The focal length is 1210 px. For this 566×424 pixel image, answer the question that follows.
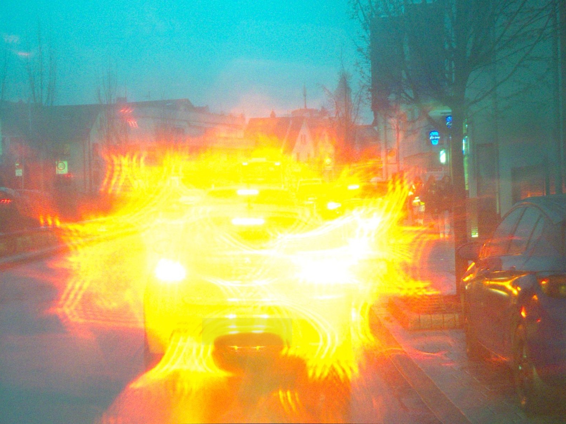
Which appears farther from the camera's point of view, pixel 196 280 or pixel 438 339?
pixel 438 339

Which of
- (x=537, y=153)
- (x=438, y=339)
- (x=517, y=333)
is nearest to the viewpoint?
(x=517, y=333)

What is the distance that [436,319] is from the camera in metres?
13.5

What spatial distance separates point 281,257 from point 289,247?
0.10 m

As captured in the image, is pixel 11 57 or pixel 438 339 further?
pixel 11 57

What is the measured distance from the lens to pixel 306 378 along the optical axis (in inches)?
368

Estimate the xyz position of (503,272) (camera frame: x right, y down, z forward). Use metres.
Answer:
(1.69, 0.46, 9.28)

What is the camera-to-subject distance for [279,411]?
9183 mm

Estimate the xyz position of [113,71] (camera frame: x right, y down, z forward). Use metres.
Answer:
(-6.97, -5.74, 49.73)

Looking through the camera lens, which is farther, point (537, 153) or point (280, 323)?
point (537, 153)

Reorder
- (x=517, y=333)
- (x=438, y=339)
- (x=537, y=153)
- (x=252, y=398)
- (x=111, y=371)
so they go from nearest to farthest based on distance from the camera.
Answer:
1. (x=517, y=333)
2. (x=252, y=398)
3. (x=111, y=371)
4. (x=438, y=339)
5. (x=537, y=153)

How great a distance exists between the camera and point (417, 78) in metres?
14.3

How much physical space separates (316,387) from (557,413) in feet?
7.38

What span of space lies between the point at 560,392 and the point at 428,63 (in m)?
7.08

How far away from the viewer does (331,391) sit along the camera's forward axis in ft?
31.3

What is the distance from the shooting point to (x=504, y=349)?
9297mm

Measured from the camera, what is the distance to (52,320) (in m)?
15.1

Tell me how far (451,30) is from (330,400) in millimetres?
5828

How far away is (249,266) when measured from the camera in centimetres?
948

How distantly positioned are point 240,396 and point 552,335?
9.10ft

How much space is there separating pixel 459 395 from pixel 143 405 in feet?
7.93

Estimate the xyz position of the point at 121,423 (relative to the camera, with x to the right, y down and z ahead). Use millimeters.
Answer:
(-1147, 1488, 8590)

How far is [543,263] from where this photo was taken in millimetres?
7957
